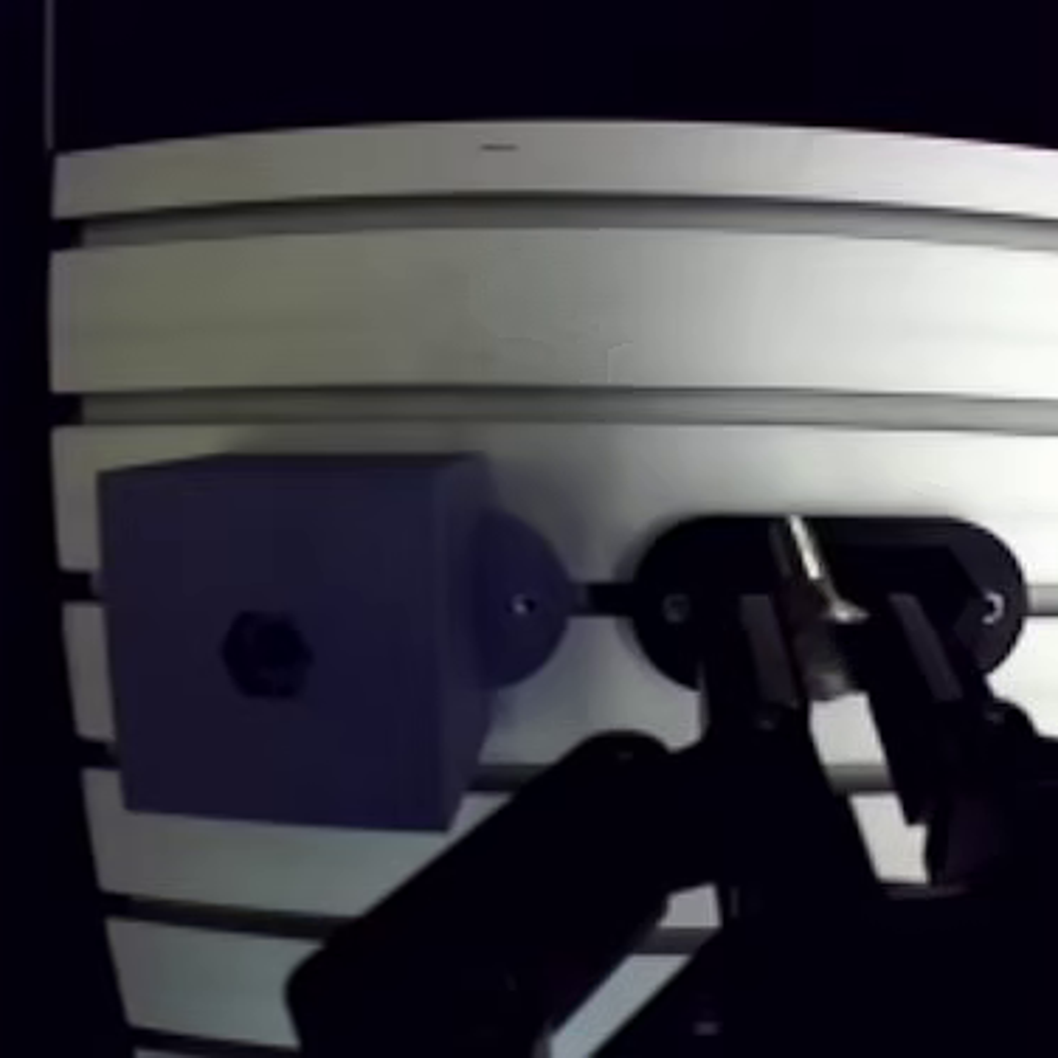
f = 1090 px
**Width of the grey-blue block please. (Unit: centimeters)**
7.6 cm

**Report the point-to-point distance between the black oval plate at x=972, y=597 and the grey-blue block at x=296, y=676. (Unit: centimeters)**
16.6 cm

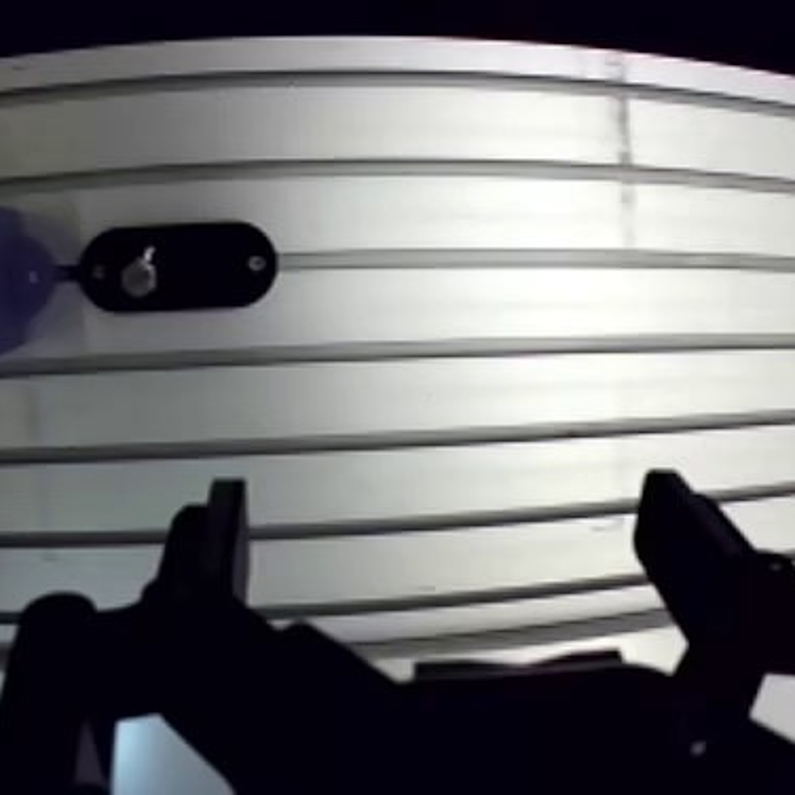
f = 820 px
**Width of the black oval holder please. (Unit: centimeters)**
4.5 cm

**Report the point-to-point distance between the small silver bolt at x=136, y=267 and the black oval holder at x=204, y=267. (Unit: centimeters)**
5.0 cm

